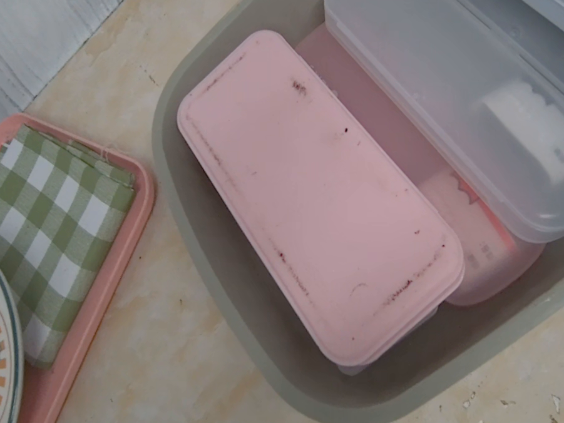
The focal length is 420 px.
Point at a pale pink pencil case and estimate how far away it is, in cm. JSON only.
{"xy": [358, 248], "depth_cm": 22.3}
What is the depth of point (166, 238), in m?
0.330
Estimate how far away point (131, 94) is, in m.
0.381
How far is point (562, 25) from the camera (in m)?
0.243
